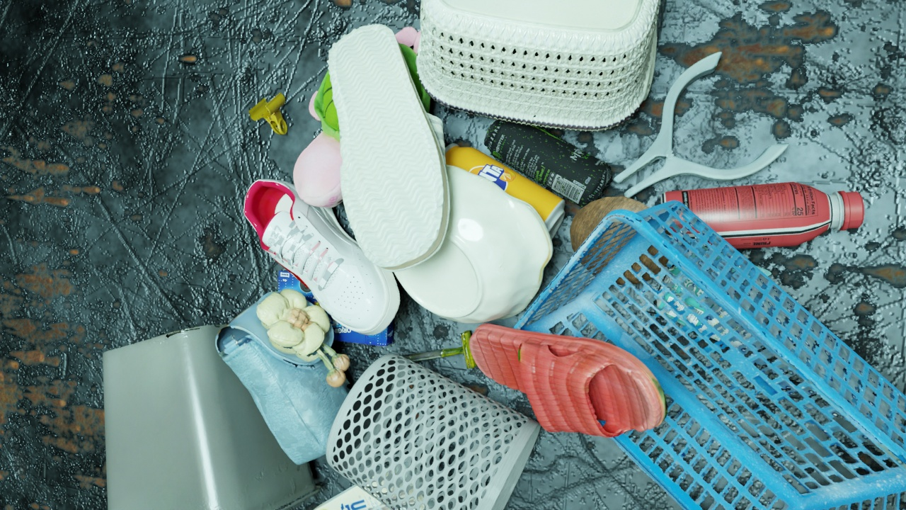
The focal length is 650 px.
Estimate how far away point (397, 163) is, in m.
0.62
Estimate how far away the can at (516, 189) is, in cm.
70.2
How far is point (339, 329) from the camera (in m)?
0.78
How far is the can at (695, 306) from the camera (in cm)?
65.3
